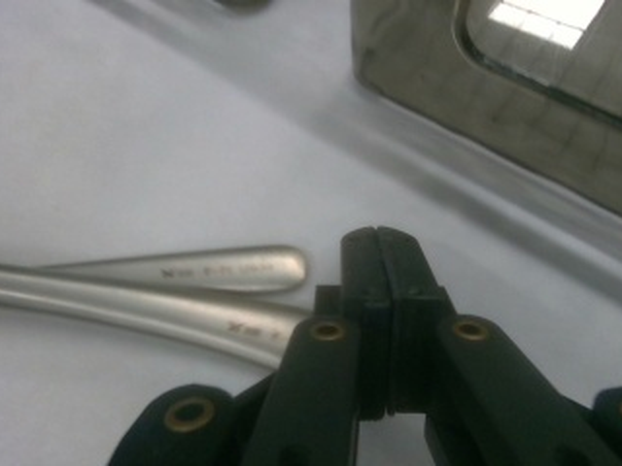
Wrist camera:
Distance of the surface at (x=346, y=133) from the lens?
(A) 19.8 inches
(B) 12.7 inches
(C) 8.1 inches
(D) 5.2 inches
D

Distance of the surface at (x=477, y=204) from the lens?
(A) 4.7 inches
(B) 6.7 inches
A

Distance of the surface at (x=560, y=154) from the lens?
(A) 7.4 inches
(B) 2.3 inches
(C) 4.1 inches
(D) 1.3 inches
C

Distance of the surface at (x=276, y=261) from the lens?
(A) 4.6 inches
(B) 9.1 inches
A

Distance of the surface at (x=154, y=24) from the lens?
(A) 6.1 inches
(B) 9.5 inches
A

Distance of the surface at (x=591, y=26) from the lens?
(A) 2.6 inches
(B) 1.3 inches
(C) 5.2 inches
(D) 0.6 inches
C

